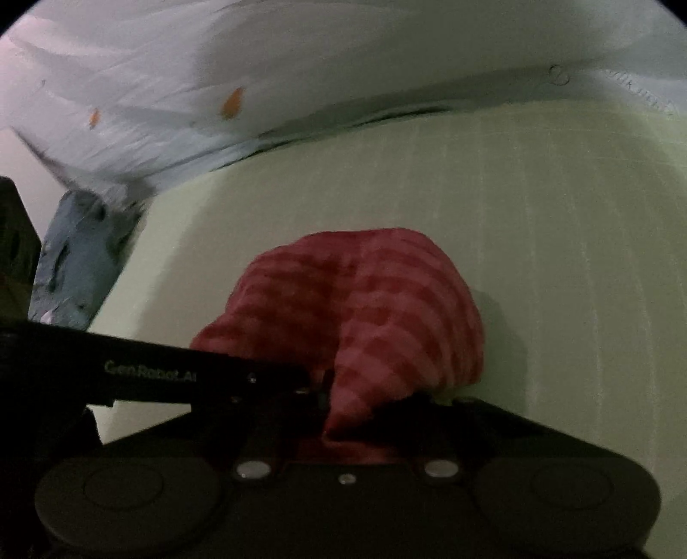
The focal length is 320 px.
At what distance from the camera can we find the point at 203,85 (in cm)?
35.7

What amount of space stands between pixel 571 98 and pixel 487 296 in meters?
0.318

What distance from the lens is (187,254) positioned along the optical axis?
1.203 ft

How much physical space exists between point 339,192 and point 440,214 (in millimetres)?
113

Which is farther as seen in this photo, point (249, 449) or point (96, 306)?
point (96, 306)

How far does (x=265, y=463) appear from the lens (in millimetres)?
56

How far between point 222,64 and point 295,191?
0.229 m

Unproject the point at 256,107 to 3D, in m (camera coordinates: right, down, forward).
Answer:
(-0.132, -0.273, 0.388)

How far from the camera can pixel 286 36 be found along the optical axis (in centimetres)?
28.1

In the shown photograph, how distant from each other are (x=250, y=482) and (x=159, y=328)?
0.314m

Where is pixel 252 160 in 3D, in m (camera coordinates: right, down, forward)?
(-0.155, -0.221, 0.467)

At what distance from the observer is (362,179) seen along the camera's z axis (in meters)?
0.300

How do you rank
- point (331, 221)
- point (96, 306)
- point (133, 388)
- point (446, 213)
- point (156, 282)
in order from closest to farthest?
point (133, 388), point (446, 213), point (331, 221), point (156, 282), point (96, 306)

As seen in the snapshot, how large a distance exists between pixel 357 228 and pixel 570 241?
0.166 meters

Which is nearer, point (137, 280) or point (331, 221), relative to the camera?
point (331, 221)

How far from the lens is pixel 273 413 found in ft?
0.259

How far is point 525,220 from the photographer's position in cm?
19.5

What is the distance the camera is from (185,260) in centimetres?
36.0

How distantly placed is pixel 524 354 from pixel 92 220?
0.728m

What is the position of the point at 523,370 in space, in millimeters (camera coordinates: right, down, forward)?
(91, 38, 144)

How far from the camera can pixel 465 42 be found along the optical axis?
25.3 centimetres

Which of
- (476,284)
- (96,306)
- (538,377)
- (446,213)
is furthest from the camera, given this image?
(96,306)

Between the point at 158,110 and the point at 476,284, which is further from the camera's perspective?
the point at 158,110
